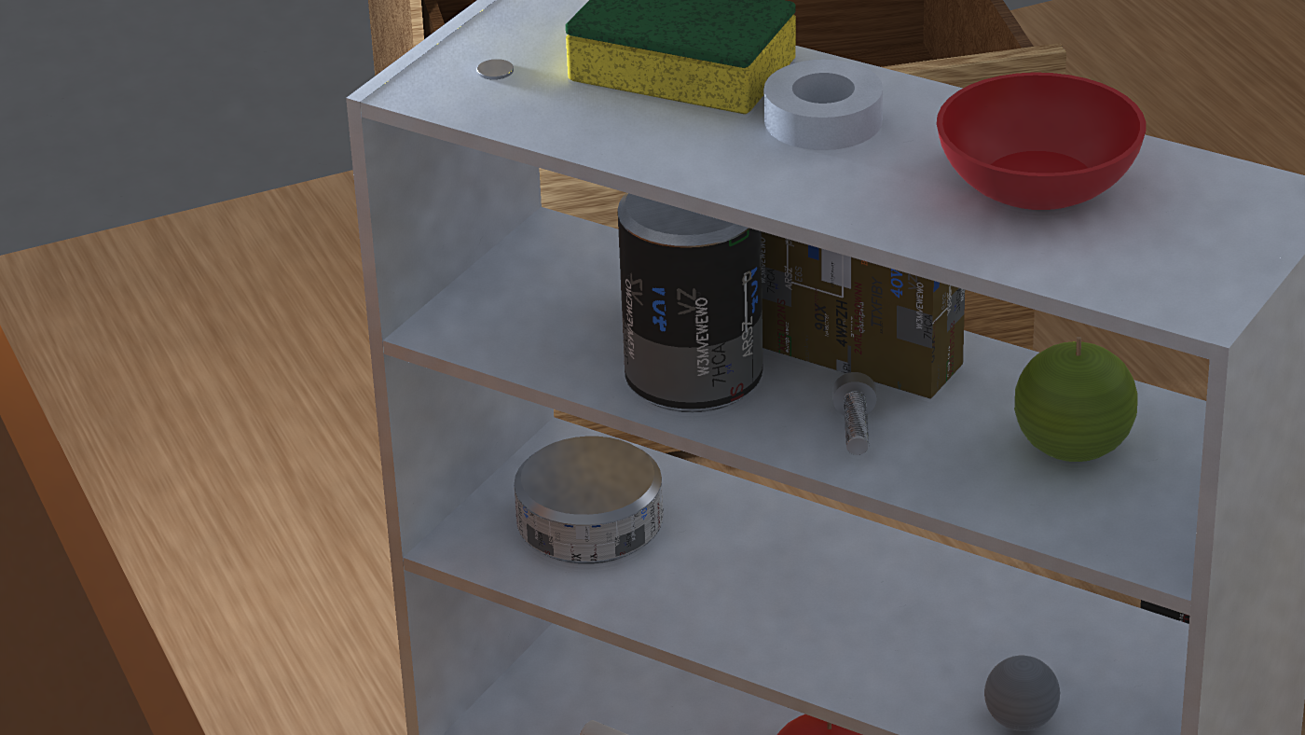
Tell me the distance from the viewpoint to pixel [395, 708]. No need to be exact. 200 centimetres
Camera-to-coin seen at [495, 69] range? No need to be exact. 172 centimetres
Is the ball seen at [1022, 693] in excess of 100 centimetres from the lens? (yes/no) Yes
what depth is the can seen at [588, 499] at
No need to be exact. 185 centimetres
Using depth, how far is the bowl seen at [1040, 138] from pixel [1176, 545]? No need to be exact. 21 centimetres
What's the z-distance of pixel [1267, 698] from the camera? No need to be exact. 171 centimetres
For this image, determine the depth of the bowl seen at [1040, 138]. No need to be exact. 163 centimetres
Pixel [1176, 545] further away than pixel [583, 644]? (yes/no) No
